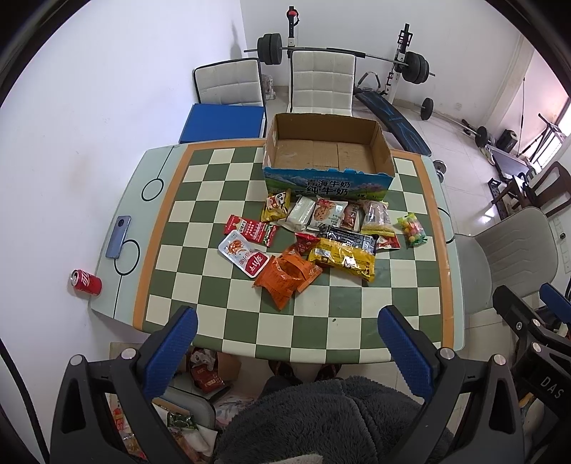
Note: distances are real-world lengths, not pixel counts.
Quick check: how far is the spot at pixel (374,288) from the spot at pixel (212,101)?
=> Roughly 131.6 centimeters in a straight line.
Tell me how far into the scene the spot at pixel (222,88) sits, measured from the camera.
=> 101.5 centimeters or so.
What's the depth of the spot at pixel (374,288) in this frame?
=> Maybe 49.2 centimeters.
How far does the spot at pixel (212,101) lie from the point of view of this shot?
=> Somewhere near 108.8 centimeters.
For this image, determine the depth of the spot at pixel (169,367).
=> That's 8.0 centimeters.
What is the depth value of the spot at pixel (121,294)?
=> Its depth is about 50.5 centimeters.
